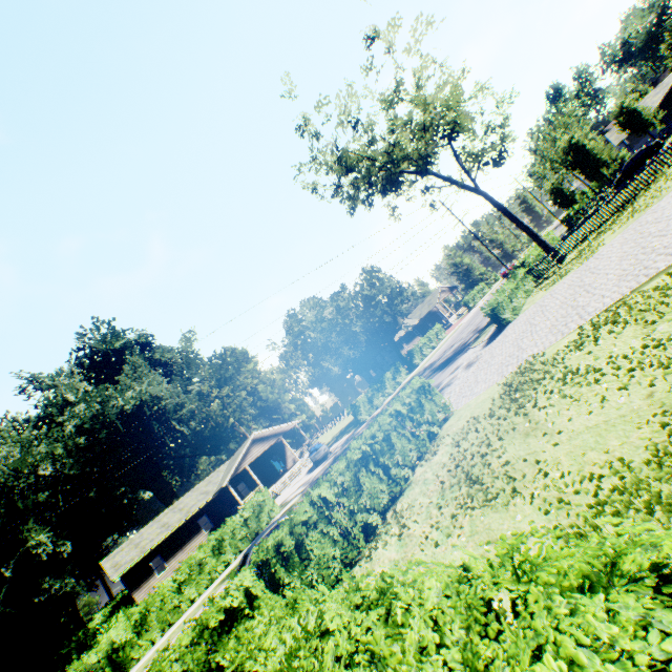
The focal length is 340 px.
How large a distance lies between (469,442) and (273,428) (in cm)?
3175

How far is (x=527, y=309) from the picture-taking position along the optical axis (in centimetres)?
2095

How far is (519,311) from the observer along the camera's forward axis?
21531 mm

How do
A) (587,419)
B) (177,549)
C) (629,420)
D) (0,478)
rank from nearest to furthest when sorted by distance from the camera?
(629,420)
(587,419)
(177,549)
(0,478)

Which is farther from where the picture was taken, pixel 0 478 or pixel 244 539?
pixel 0 478

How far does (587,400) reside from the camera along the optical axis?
6293 mm

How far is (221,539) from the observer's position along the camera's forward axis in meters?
22.1

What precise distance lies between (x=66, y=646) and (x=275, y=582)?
4798cm

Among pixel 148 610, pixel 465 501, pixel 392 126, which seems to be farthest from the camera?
pixel 392 126

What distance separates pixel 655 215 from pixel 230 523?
27.6 m

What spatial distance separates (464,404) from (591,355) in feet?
21.0

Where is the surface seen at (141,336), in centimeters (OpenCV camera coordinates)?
(-3389, 9, 5847)

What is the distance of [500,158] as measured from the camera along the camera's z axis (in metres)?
28.0

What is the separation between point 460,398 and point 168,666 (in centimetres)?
1245

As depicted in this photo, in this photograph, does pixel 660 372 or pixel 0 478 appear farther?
pixel 0 478

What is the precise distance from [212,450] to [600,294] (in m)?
62.8

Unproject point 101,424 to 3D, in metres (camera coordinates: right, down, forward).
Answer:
(-30.12, 11.39, 43.12)

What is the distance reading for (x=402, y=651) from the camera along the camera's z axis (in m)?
2.53

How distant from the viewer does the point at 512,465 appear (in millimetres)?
6789

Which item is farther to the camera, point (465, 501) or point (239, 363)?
point (239, 363)

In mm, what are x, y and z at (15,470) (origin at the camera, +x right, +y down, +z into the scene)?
(-35801, 15059, 37500)

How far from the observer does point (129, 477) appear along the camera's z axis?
47.0m

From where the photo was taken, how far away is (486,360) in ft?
55.5
